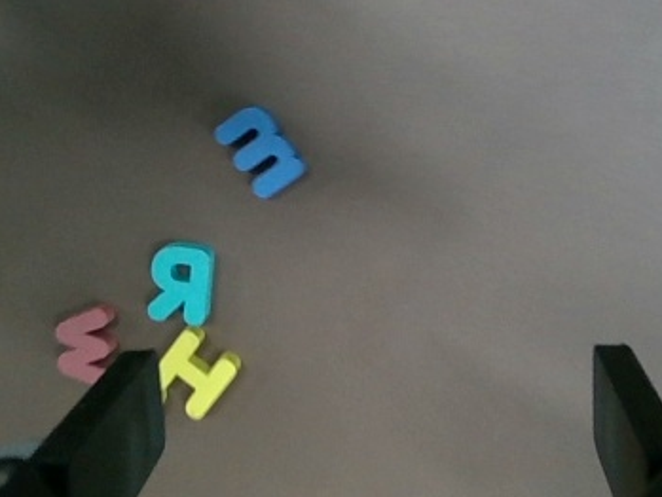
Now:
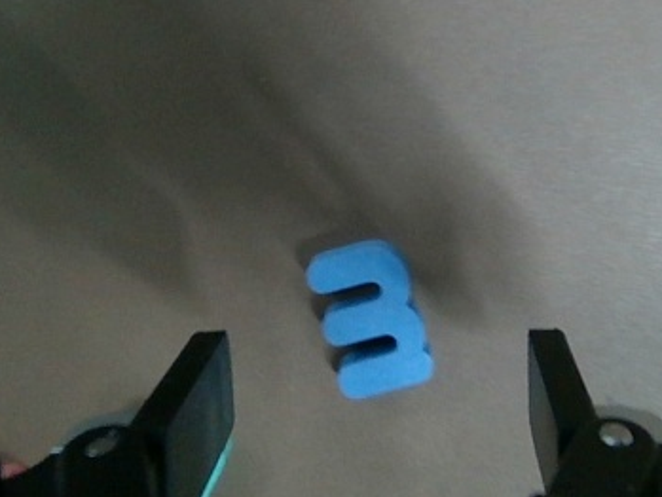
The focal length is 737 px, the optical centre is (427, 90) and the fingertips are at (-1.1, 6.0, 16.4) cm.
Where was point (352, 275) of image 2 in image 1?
[239, 127]
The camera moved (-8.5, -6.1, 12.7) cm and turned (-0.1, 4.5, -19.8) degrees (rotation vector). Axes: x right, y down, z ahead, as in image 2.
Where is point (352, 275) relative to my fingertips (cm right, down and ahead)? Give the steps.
Same point in image 1: (239, 127)
Lens distortion: small
Without the rotation = (239, 127) rotated by (0.1, -4.5, 19.8) degrees = (176, 49)
Shift in y = 49 - 275 = -226 px
Pixels from centre = 49 - 90 = -41 px
Depth = (focal length × move down - pixels from centre × move ahead) / shift = (737 × (-6.1) - (-41) × 12.7) / (-226) = (-4495.7 - (-520.7)) / (-226) = -3975 / (-226) = 17.6 cm
Right of the camera = (x - centre x) × depth / focal length = (352 - 427) × 17.6 / 737 = -1.8 cm
Down from the camera = (y - centre y) × depth / focal length = (275 - 90) × 17.6 / 737 = 4.4 cm
From the fingertips = (right, down, depth) - fingertips = (-1.8, 4.4, 17.6) - (-1.1, 6.0, 16.4) = (-0.7, -1.6, 1.2) cm
If I closed now, would that point be between the fingertips? maybe
